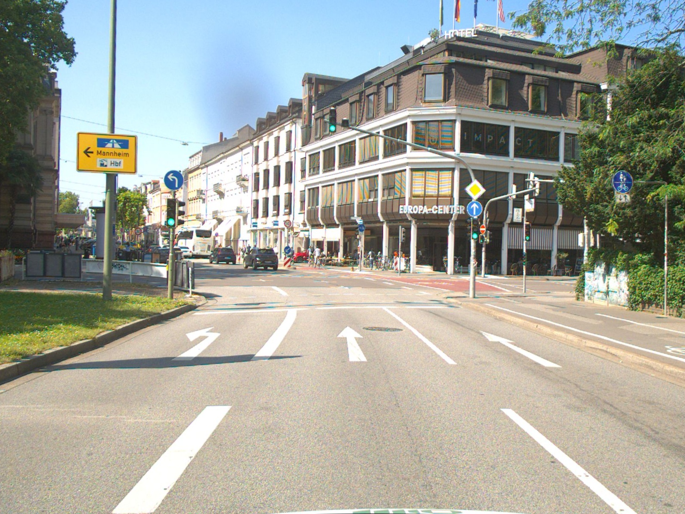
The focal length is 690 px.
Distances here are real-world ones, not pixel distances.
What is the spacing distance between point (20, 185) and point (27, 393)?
134ft

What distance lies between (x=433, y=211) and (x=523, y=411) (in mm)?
42420

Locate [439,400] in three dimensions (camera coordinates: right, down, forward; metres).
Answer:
(1.04, 1.46, 7.39)

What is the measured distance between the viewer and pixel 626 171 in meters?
22.2

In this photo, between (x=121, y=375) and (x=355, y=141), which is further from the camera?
(x=355, y=141)

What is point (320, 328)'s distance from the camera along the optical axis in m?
14.6

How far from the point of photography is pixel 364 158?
190 feet

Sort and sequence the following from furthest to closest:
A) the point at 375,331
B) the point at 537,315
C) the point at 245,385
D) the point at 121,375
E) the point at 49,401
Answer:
1. the point at 537,315
2. the point at 375,331
3. the point at 121,375
4. the point at 245,385
5. the point at 49,401

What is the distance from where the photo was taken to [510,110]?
50714 millimetres

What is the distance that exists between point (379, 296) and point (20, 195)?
104ft

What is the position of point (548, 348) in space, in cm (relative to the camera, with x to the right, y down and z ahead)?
(369, 157, 1224)

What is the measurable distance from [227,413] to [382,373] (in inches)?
109

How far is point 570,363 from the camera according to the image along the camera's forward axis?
10.6 metres

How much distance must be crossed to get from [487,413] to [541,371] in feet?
10.6

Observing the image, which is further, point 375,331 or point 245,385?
point 375,331

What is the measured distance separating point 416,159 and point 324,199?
18522 mm

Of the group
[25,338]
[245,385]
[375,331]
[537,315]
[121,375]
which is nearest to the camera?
[245,385]

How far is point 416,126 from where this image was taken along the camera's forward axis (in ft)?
165

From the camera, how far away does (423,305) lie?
2279 cm

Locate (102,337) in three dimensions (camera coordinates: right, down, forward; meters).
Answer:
(-4.21, 1.34, 12.35)

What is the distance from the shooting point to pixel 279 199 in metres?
80.2

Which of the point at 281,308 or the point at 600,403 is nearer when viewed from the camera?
the point at 600,403

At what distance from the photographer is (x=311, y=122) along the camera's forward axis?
72.2m
